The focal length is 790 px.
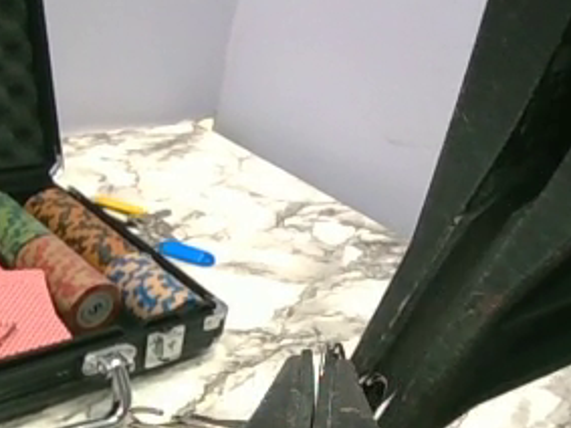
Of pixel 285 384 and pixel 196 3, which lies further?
pixel 196 3

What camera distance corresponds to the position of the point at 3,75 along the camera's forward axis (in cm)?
63.8

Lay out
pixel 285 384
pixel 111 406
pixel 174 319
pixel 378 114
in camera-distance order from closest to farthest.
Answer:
pixel 285 384 < pixel 111 406 < pixel 174 319 < pixel 378 114

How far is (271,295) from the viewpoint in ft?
2.122

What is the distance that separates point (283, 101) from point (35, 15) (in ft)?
1.185

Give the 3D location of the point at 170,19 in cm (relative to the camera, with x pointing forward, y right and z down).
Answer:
(90.6, -12.5, -21.3)

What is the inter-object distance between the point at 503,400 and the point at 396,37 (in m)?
0.420

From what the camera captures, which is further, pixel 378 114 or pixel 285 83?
pixel 285 83

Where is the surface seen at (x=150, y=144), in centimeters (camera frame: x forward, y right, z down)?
(88.3, -14.5, -7.4)

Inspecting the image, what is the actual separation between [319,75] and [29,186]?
0.390 metres

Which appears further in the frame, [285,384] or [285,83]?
[285,83]

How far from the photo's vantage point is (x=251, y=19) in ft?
3.161

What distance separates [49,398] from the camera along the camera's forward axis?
458mm

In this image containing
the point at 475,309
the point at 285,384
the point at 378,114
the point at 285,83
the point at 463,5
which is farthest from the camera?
the point at 285,83

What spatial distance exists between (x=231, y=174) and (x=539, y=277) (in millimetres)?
721

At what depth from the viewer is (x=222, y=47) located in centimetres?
98.5

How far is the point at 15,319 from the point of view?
0.487m

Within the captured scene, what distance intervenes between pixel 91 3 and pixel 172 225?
0.844 ft

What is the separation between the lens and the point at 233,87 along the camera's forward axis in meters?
1.001

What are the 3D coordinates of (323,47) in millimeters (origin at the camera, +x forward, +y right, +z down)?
(903, 45, -185)

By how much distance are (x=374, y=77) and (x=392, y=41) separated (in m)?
0.044

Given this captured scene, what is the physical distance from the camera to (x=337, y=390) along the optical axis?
0.124m

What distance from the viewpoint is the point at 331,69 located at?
0.901 metres
